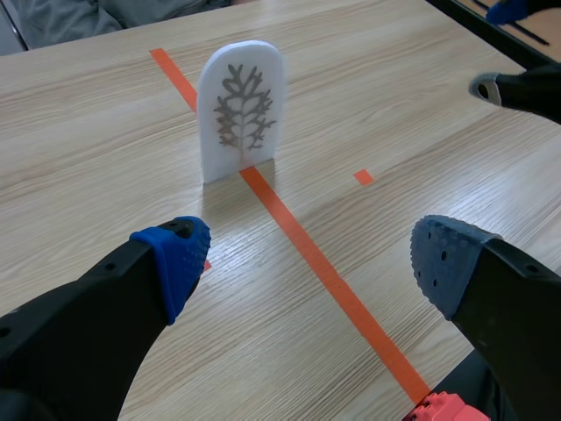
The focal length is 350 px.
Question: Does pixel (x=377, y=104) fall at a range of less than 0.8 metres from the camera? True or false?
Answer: True

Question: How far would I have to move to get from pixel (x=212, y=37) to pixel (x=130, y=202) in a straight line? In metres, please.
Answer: 0.316 metres

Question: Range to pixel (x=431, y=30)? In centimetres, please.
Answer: 62.2 centimetres

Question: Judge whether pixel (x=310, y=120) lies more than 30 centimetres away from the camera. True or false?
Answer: True

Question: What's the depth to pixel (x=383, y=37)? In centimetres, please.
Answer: 58.9 centimetres

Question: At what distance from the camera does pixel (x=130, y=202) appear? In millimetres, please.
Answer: 357 millimetres

